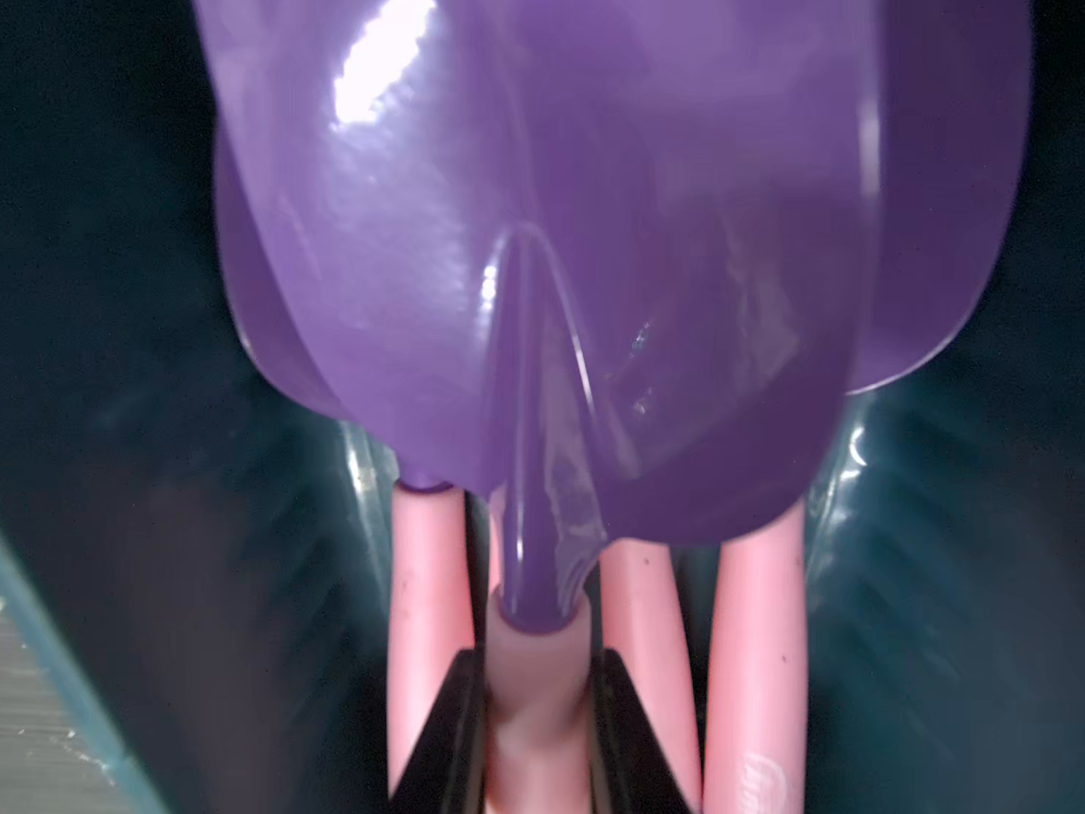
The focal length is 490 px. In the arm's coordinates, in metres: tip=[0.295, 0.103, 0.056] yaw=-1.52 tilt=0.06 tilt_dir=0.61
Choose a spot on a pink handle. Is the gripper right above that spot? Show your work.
Pink handle: pixel (755, 735)
Where the gripper would land: (552, 674)
Gap right in the image ≈ 0.050 m
Gap up in the image ≈ -0.036 m
Image right, in the arm's axes = (cos(yaw), sin(yaw)) = (cos(-1.52), sin(-1.52)) = (0.051, -0.999)
Image up, in the arm's axes = (-sin(yaw), cos(yaw)) = (0.999, 0.051)
Move = gap right × image right + gap up × image up = 0.050 × (0.051, -0.999) + (-0.036) × (0.999, 0.051) = (-0.033, -0.052) m
Goal = tip + move = (0.295, 0.103) + (-0.033, -0.052) = (0.262, 0.051) m
Length of the move = √((-0.033)² + (-0.052)²) = 0.062 m
Lined up (within 0.02 m)? 0.062 ≥ 0.02, so no
